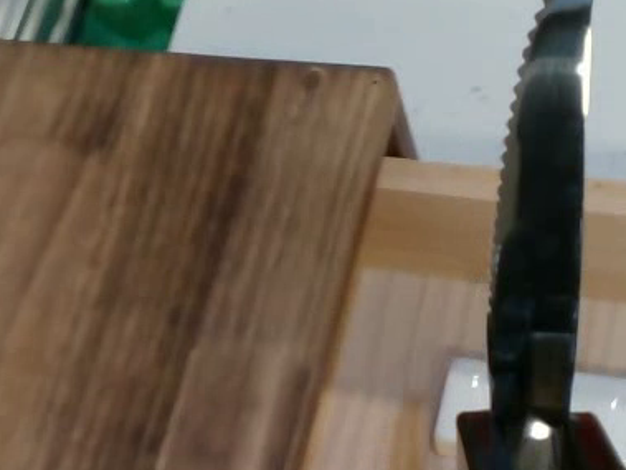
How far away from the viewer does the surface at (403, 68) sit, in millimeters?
584 mm.
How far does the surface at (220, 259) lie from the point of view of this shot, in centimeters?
39.7 cm.
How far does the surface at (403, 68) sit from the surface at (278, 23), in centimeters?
9.0 cm.
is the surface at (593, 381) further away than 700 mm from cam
No.
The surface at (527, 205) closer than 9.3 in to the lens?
Yes.
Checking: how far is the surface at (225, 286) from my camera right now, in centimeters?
39.1 cm.
